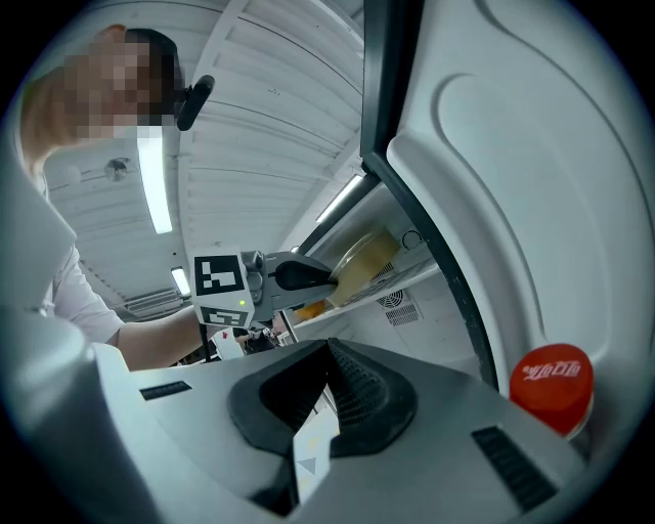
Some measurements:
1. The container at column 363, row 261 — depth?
approximately 20.1 centimeters
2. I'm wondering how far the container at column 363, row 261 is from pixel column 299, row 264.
approximately 9.9 centimeters
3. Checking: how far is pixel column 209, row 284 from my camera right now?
approximately 14.0 centimeters
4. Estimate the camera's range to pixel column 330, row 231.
approximately 23.2 centimeters
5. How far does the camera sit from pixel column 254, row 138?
approximately 129.6 centimeters
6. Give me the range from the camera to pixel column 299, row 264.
approximately 23.7 centimeters
